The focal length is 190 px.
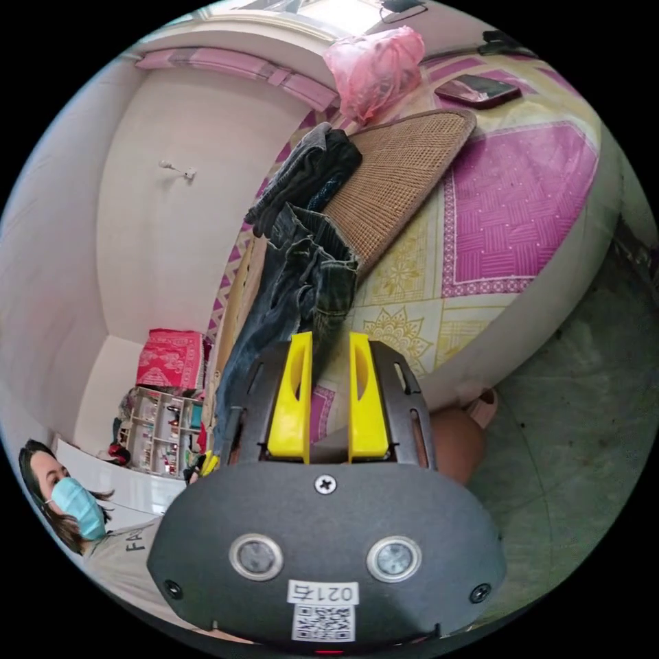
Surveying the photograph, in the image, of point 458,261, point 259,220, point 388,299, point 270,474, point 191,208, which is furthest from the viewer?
point 191,208

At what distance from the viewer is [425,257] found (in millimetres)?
148

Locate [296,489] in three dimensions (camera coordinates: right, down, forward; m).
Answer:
(-0.010, 0.042, 0.043)

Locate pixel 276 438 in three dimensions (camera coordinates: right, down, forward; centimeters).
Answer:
(-2.0, 3.7, 6.2)

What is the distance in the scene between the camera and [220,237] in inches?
73.02

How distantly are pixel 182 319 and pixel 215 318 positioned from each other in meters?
0.608

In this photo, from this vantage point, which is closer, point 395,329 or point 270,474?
point 270,474

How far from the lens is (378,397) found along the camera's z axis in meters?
0.077

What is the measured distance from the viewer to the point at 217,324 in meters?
2.781

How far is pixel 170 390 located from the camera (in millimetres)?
2294

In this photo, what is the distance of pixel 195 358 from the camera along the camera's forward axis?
258.9 centimetres

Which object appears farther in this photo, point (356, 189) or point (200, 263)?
point (200, 263)

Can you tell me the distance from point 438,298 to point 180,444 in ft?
11.520

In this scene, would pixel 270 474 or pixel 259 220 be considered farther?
pixel 259 220

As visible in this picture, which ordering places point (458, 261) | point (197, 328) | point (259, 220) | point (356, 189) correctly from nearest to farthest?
point (458, 261) → point (356, 189) → point (259, 220) → point (197, 328)

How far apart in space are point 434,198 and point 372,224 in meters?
0.089

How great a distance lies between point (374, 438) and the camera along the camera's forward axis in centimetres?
6.3

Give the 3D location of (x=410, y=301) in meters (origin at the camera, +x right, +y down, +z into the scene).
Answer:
(0.064, -0.027, 0.153)

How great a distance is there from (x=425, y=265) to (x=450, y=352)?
0.076 metres

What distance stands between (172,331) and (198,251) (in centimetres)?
160.6

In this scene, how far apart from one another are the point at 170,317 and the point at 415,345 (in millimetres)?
3534

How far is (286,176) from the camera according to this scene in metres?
0.380

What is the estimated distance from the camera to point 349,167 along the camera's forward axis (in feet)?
1.037
